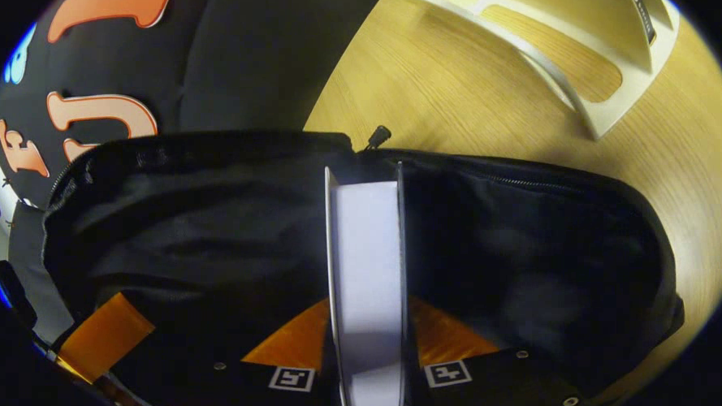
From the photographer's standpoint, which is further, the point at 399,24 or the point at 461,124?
the point at 399,24

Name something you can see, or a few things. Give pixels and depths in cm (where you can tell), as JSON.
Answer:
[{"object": "white book", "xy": [366, 282], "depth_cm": 12.3}, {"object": "open schoolbag", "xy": [526, 241]}]

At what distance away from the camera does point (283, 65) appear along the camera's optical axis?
435 millimetres

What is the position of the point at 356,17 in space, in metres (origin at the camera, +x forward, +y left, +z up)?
(0.393, 0.006, 0.418)

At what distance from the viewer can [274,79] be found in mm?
459

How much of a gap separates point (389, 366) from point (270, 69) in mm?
548

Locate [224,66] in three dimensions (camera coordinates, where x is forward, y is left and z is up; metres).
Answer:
(0.378, 0.259, 0.289)

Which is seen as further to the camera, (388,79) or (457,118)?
(388,79)

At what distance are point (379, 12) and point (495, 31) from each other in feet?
0.908

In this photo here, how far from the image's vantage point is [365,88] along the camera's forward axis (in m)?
0.396

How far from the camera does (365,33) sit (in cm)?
39.2

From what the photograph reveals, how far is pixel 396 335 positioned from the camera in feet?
0.384

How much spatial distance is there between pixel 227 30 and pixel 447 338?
53.4cm

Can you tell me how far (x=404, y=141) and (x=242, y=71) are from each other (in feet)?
1.189

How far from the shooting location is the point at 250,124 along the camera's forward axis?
1.796 ft

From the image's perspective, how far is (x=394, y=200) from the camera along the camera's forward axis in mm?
125

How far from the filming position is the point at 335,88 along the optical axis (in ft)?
1.594

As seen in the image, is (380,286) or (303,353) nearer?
(303,353)
